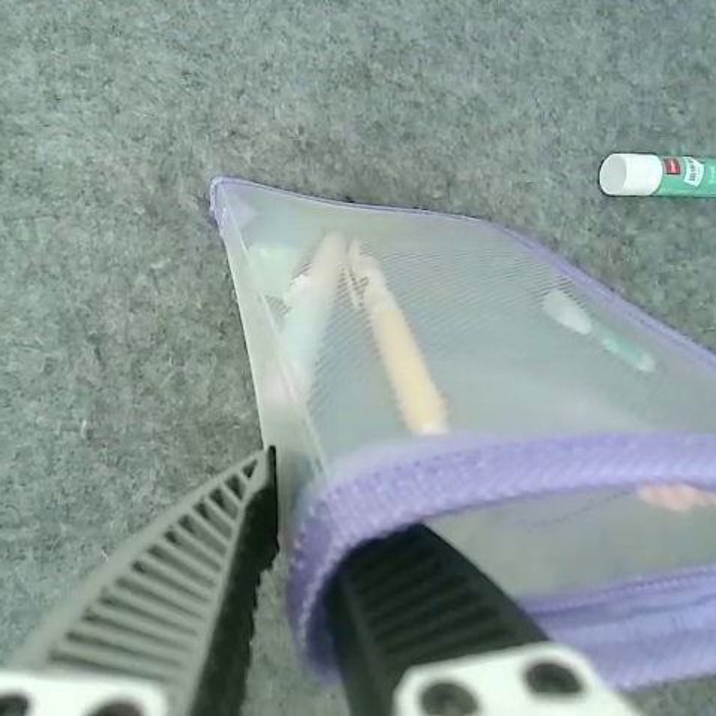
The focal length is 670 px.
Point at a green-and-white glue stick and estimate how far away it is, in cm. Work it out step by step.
Position in the image: (628, 175)
Opposite edges: (676, 196), (677, 158)
Size in the image = sqrt((677 - 676)**2 + (196 - 158)**2) = 38 px
Real size ~ 1.9 cm
Distance from the camera = focal length * real size / size in the image = 670 * 1.9 / 38 = 33.5 cm
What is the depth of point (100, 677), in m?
0.077
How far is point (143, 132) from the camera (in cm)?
27.2
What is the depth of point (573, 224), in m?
0.332
